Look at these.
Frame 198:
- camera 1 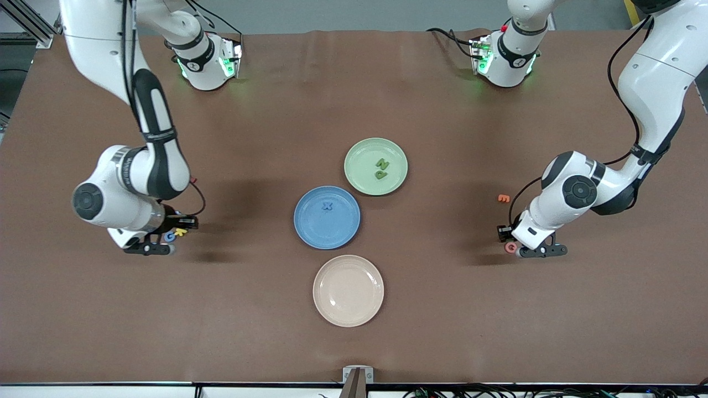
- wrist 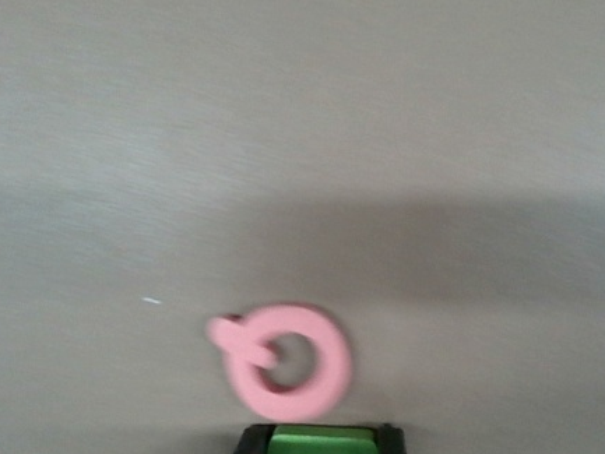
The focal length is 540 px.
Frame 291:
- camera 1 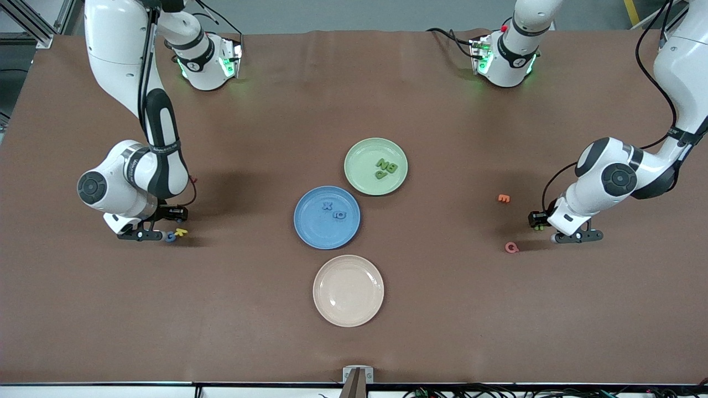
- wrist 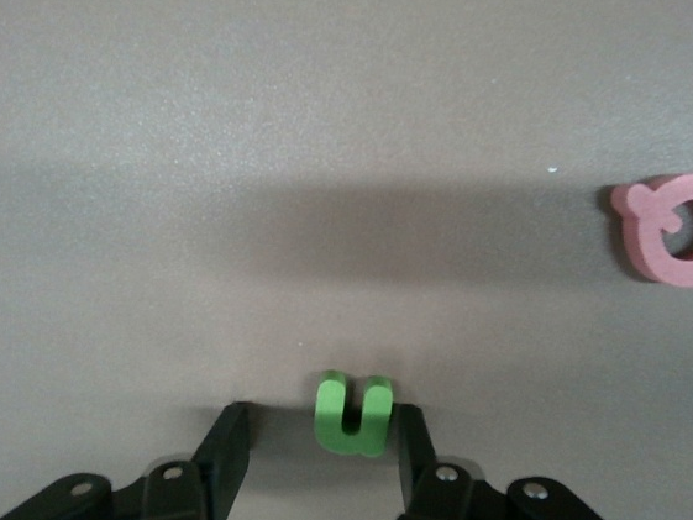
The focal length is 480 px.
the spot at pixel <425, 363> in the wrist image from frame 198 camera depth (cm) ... 15.2
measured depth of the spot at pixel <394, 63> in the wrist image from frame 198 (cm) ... 15.0
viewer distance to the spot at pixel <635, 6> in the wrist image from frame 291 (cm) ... 13.3
